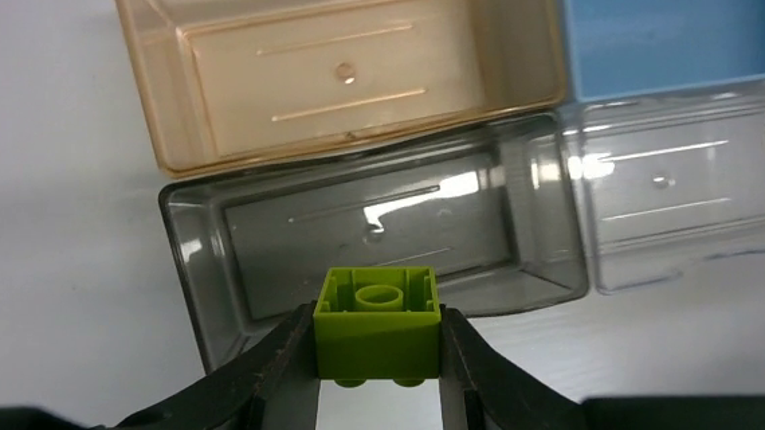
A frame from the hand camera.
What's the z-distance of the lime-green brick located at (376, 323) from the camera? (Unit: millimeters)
129
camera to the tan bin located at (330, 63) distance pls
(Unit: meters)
0.257
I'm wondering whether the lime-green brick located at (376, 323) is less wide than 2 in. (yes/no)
yes
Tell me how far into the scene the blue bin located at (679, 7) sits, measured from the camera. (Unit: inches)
11.0
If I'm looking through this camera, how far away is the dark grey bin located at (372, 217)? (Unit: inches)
10.5
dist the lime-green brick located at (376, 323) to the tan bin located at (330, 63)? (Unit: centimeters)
17.1
